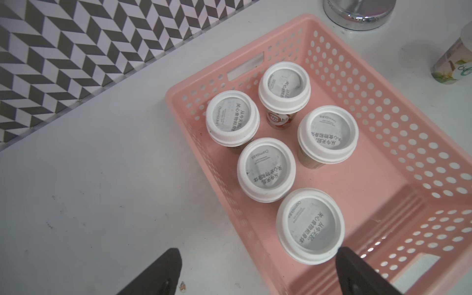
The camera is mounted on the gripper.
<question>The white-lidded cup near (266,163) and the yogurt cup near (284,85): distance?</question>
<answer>around 11.3 cm</answer>
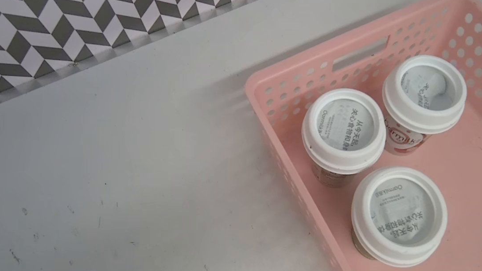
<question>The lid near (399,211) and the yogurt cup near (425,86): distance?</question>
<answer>around 12.6 cm</answer>
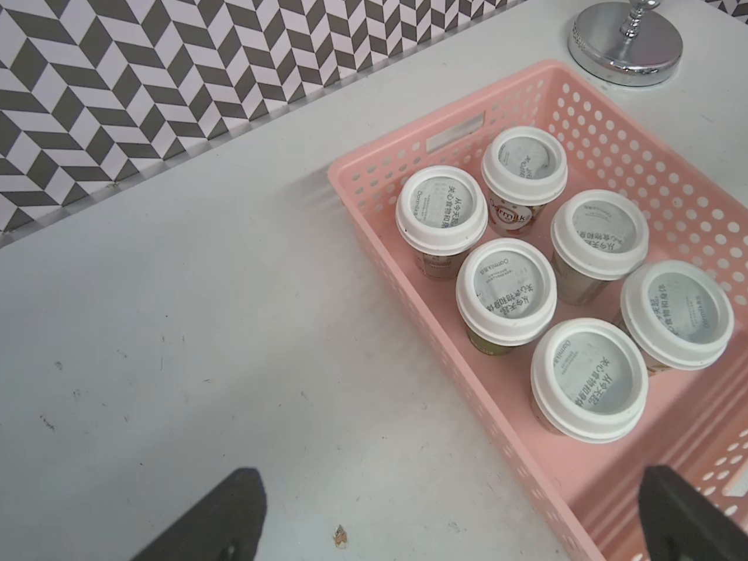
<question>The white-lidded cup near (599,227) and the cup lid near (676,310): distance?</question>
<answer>around 7.7 cm</answer>
